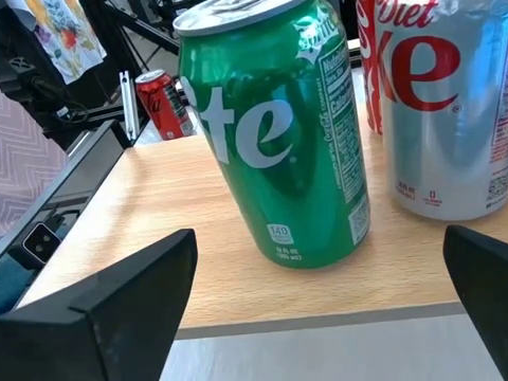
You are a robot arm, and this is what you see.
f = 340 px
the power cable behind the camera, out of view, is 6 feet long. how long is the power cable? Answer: the power cable is 6 feet long.
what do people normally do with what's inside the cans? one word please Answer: drink
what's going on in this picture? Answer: a gripper is reaching toward some soda cans standing on a light wooden surface, with more gear in the background.
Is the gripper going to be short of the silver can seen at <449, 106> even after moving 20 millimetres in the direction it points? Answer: yep
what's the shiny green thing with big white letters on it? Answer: it's a soda can.
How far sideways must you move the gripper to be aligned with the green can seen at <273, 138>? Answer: Roughly 16 millimetres to the left.
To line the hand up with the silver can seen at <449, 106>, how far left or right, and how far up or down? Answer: Correction is 55 millimetres to the right and 38 millimetres up.
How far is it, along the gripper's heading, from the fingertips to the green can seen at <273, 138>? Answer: 26 millimetres ahead.
